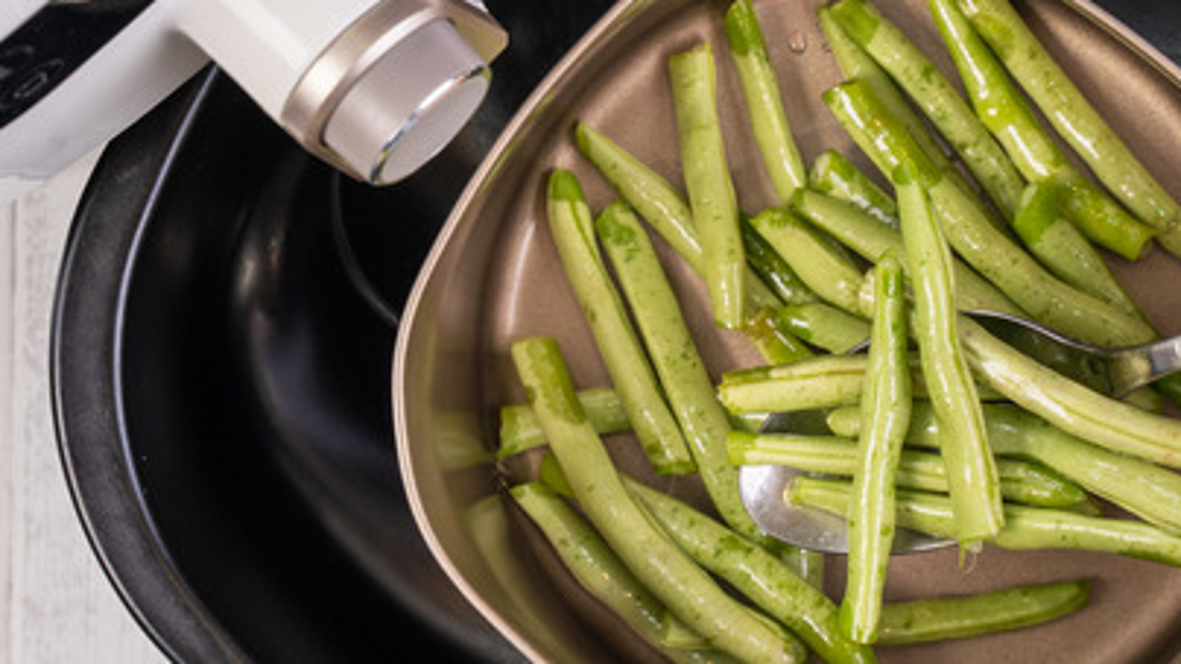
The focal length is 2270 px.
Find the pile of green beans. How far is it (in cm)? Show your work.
Position in the image: (866, 352)
Opposite edges: (539, 533), (1159, 188)
Size in the image = sqrt((1159 - 539)^2 + (533 - 188)^2) = 710 px
True size ≈ 14.2 cm
Distance = focal length * true size / size in the image = 2270 * 14.2 / 710 = 45.4 cm
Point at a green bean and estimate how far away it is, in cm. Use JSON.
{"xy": [1015, 525], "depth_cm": 44.3}
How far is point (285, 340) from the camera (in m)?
0.479
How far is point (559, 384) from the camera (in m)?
0.466
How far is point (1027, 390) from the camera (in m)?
0.436
